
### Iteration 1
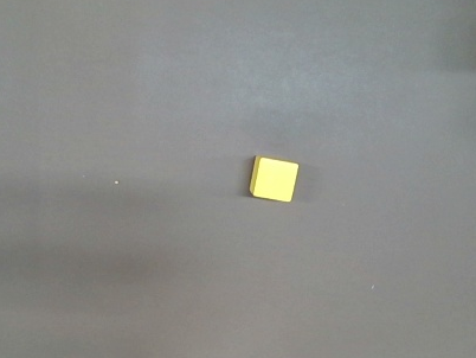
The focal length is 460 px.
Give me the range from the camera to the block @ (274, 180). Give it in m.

0.583


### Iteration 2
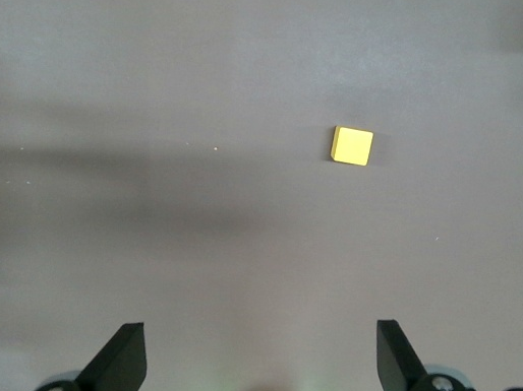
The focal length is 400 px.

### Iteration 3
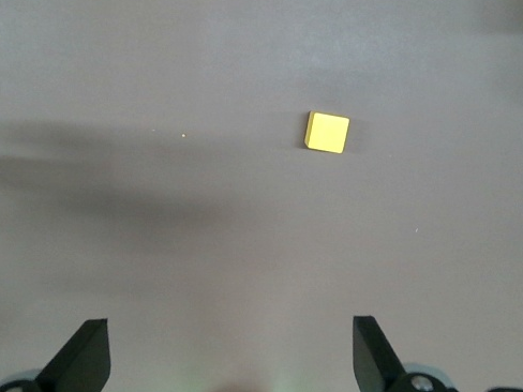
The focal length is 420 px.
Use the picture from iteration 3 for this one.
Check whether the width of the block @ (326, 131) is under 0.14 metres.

Yes

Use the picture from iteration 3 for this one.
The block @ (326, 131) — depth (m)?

0.579

